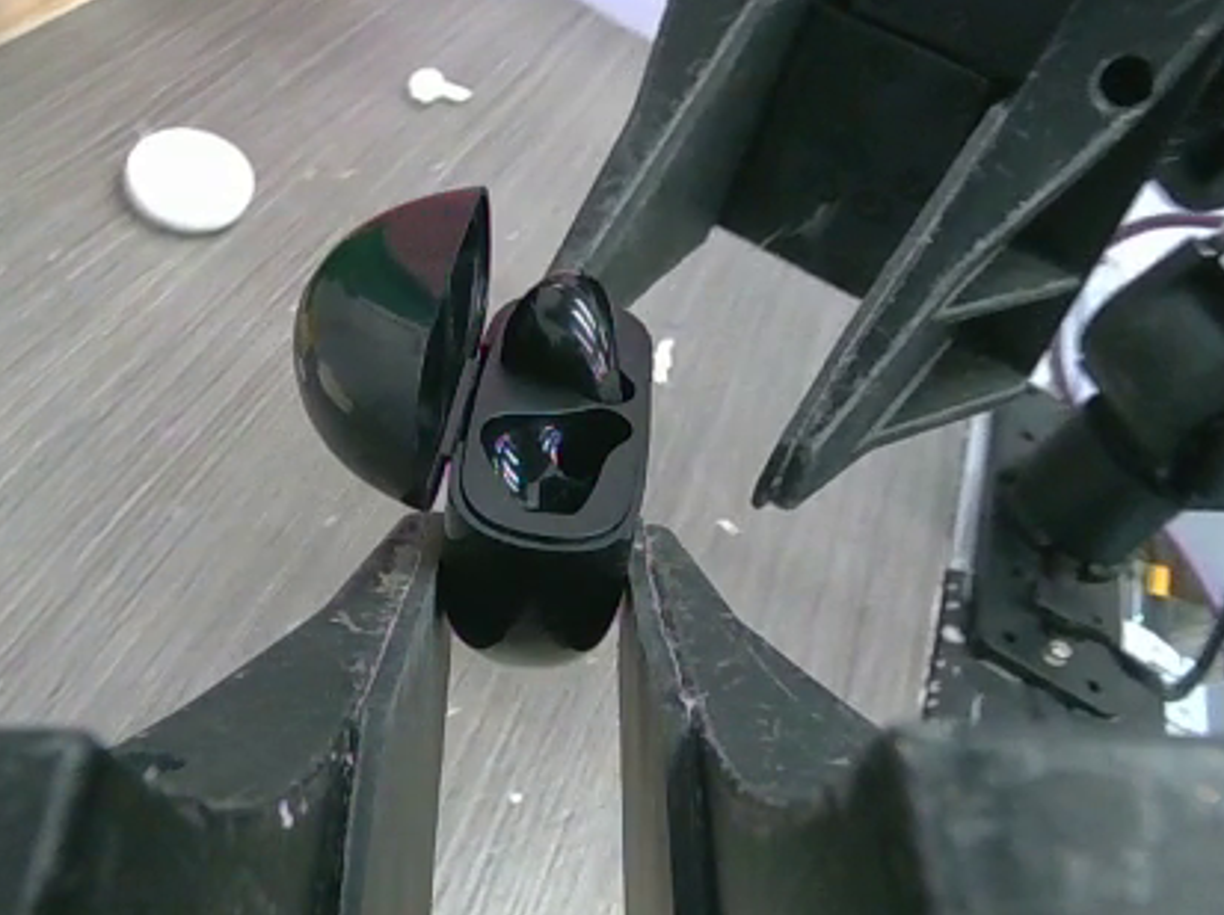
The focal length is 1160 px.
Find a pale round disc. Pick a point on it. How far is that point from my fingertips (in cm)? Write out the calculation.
Where the fingertips would meet: pixel (522, 543), depth ≈ 14.9 cm
Pale round disc: pixel (188, 176), depth ≈ 46.7 cm
Forward = object depth − fingertip depth = 46.7 − 14.9 = 31.8 cm
Right of the fingertips ≈ -14.0 cm
Down from the fingertips ≈ -11.2 cm
Total distance = √(forward² + right² + down²) = √(31.8² + (-14.0)² + (-11.2)²) = 36.5 cm
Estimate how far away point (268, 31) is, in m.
0.582
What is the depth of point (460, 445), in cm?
12.0
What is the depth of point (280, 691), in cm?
8.9
